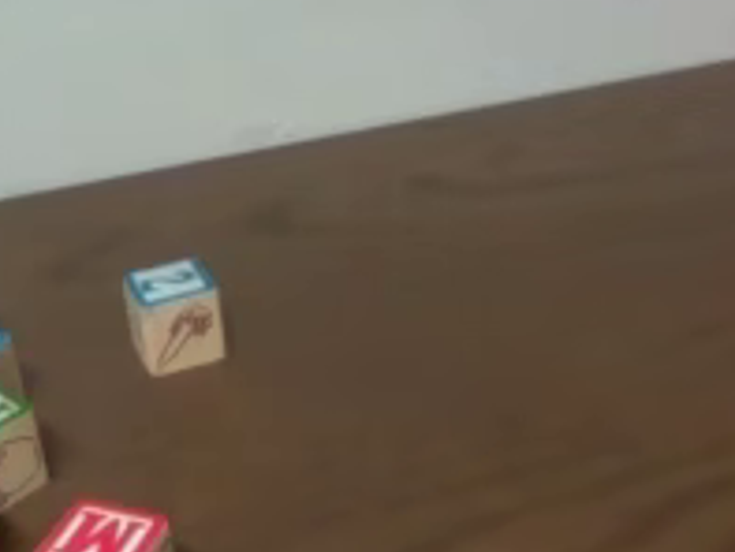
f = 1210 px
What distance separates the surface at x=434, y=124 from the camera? 645 mm.
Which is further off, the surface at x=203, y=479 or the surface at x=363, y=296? The surface at x=363, y=296.
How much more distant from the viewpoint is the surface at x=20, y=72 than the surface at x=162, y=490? 194 mm.
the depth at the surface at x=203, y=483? 393 mm.
